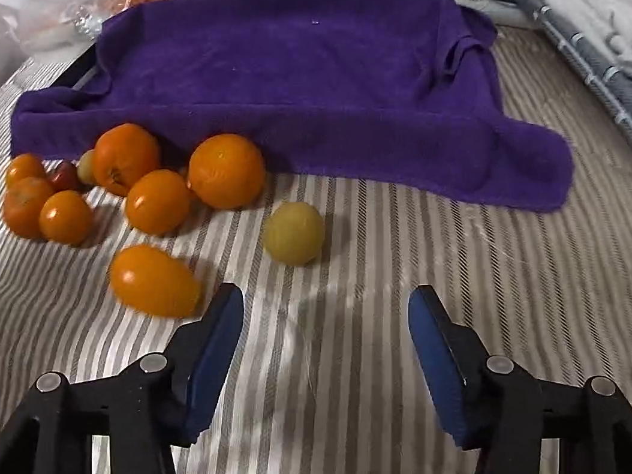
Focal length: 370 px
The physical width of the yellow-green fruit near [294, 233] comes out to three centimetres.
In camera coordinates, the towel has a depth of twenty-five centimetres.
The distance from the camera to the yellow-green fruit near [294, 233] is fifteen centimetres.
Straight-line distance, the oval orange fruit near [155, 281] to the yellow-green fruit near [294, 233]: six centimetres.
